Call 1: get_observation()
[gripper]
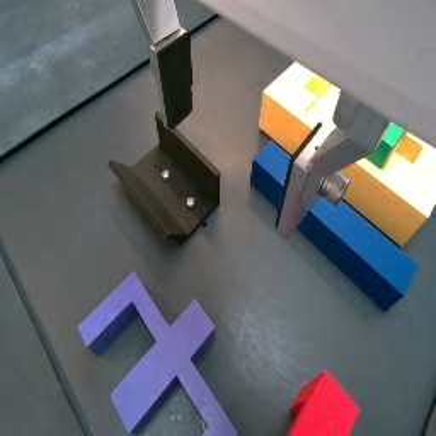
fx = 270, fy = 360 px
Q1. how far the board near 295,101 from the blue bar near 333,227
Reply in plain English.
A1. Around 5.8 in, point to point.

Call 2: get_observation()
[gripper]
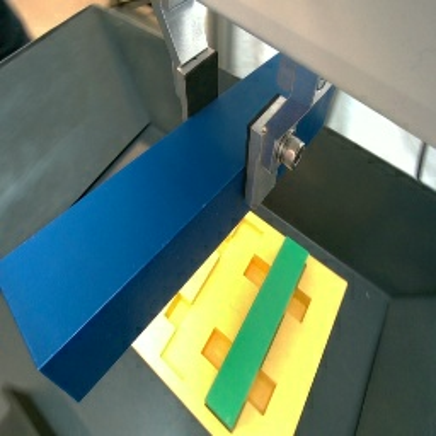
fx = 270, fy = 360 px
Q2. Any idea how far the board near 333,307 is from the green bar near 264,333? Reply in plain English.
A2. The distance is about 4.4 in.

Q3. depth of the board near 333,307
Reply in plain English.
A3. I'd estimate 14.5 in.

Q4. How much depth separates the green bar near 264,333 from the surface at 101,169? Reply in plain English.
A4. 8.1 in.

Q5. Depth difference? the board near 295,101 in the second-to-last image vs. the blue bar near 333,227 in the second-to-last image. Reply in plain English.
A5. Roughly 2.6 in.

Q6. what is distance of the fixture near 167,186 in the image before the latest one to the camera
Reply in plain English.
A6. About 14.3 in from the camera.

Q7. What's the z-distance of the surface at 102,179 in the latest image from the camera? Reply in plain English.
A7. Its depth is about 21.1 in.

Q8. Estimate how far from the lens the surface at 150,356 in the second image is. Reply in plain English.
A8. That's 13.5 in.

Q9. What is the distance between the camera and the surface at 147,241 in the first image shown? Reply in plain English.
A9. Looks like 13.1 in.

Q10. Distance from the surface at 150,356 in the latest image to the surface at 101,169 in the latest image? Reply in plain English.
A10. I get 12.5 in.

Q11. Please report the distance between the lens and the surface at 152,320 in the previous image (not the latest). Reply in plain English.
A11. Looks like 10.3 in.

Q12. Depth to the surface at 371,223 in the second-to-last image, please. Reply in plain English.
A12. 13.5 in from the camera.

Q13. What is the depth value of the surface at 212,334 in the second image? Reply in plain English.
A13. It's 14.4 in away.

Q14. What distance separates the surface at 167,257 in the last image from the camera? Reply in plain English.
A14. Its depth is about 4.4 in.

